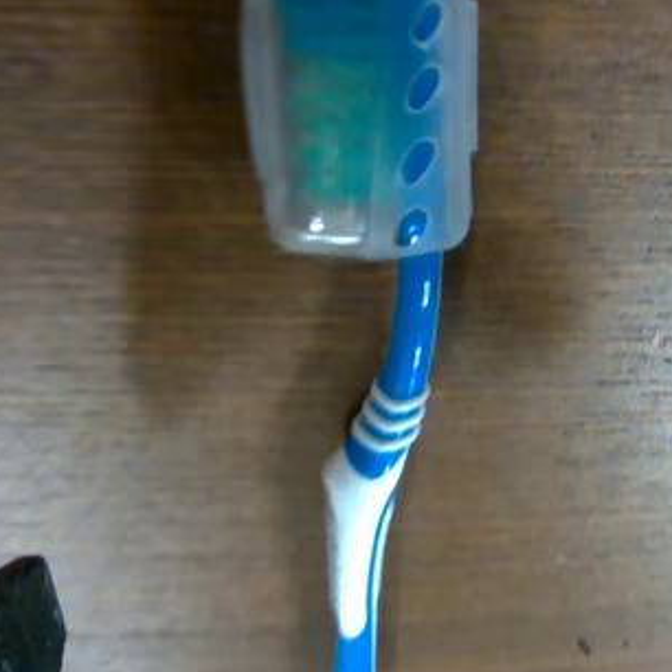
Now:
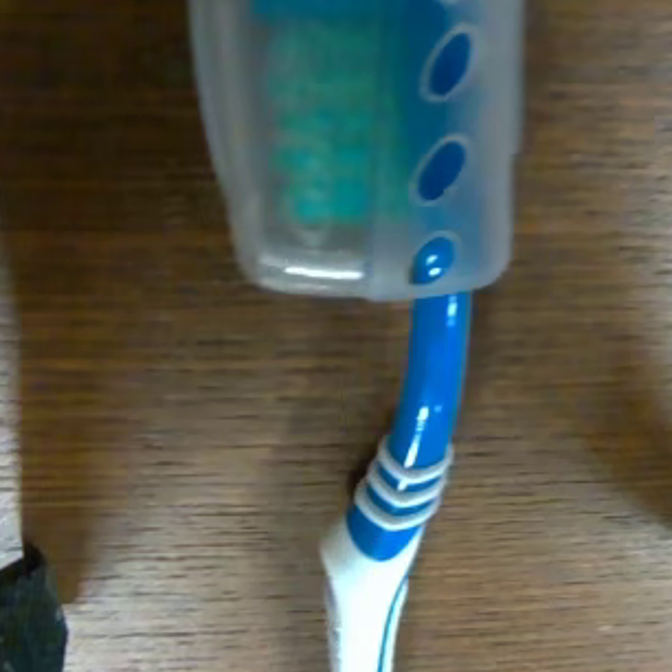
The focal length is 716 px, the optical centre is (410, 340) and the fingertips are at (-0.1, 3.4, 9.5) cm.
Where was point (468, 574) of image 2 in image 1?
[444, 507]
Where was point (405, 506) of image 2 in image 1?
[392, 431]
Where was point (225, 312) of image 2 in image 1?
[252, 277]
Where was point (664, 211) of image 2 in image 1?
[593, 201]
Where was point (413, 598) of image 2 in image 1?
[397, 526]
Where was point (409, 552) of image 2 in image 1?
[395, 474]
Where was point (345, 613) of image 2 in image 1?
[342, 528]
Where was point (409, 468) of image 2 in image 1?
[395, 398]
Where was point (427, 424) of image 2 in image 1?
[409, 363]
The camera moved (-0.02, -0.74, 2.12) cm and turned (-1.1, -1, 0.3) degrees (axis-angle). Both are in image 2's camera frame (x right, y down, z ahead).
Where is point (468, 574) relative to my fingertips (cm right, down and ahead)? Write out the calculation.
Match in image 1: (444, 507)
Lens distortion: small
With the camera's turn undone = (444, 507) rotated by (1.1, 1, -0.3) degrees = (457, 493)
Shift in y = 493 - 574 = -81 px
Pixels from centre = 493 - 340 = 153 px
Depth = (focal length * move down - pixels from centre * move ahead) / shift = (716 * (-0.74) - 153 * 2.12) / (-81) = (-529.84 - 324.36) / (-81) = -854.2 / (-81) = 10.5 cm
Right of the camera = (x - centre x) * depth / focal length = (468 - 410) * 10.5 / 716 = 0.9 cm
Down from the camera = (y - centre y) * depth / focal length = (574 - 340) * 10.5 / 716 = 3.4 cm
Offset = (right, down, depth) - fingertips = (0.9, 3.4, 10.5) - (-0.1, 3.4, 9.5) = (1.0, 0.0, 1.0) cm
Is that point where the fingertips would close? maybe
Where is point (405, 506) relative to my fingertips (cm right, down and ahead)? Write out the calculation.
Match in image 1: (392, 431)
Lens distortion: small
With the camera's turn undone = (392, 431) rotated by (1.1, 1, -0.3) degrees = (405, 417)
Shift in y = 417 - 506 = -89 px
Pixels from centre = 417 - 340 = 77 px
Depth = (focal length * move down - pixels from centre * move ahead) / shift = (716 * (-0.74) - 77 * 2.12) / (-89) = (-529.84 - 163.24) / (-89) = -693.08 / (-89) = 7.8 cm
Right of the camera = (x - centre x) * depth / focal length = (405 - 410) * 7.8 / 716 = -0.1 cm
Down from the camera = (y - centre y) * depth / focal length = (506 - 340) * 7.8 / 716 = 1.8 cm
Offset = (right, down, depth) - fingertips = (-0.1, 1.8, 7.8) - (-0.1, 3.4, 9.5) = (0.0, -1.6, -1.7) cm
Is that point where the fingertips would close? no
